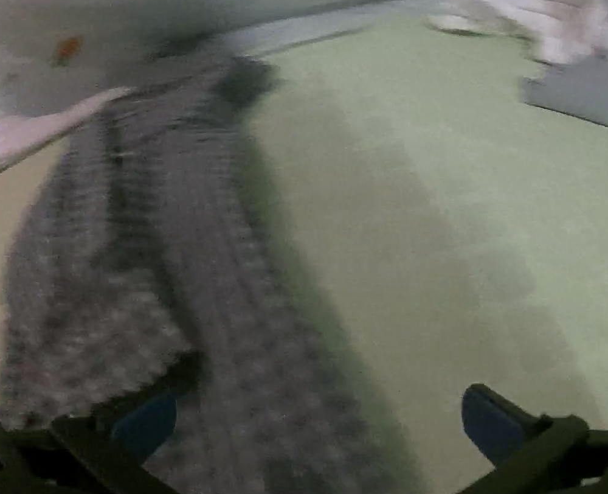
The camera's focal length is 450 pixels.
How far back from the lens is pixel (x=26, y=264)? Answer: Roughly 10.9 in.
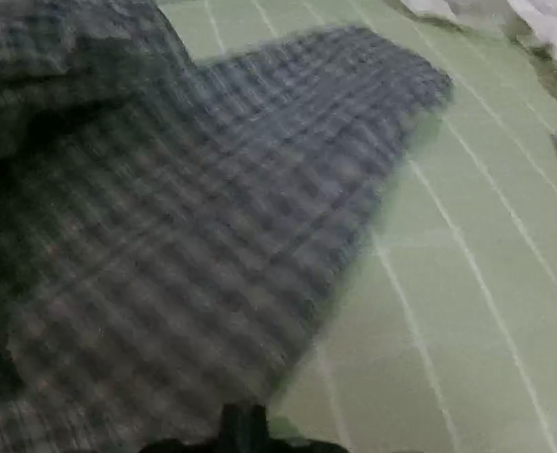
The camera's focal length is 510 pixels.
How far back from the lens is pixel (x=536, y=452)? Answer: Roughly 5.8 in.
